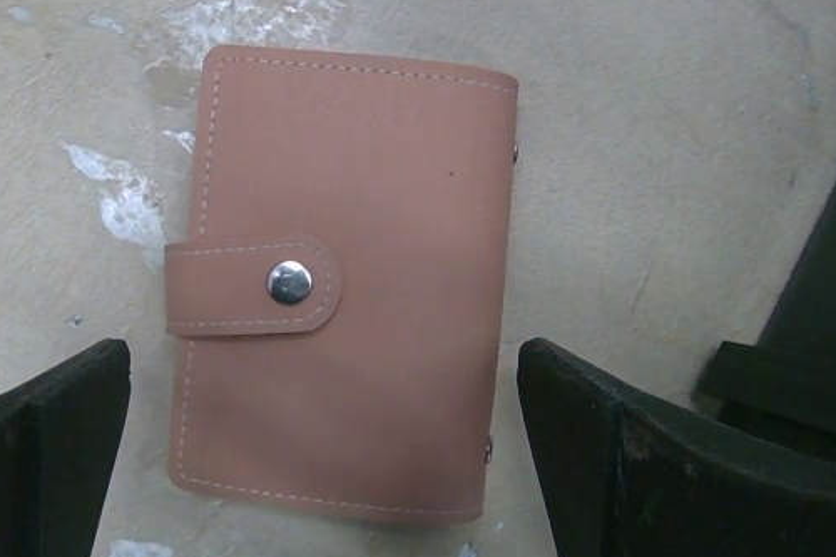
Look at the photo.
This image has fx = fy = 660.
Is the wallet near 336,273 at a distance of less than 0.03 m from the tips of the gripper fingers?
Yes
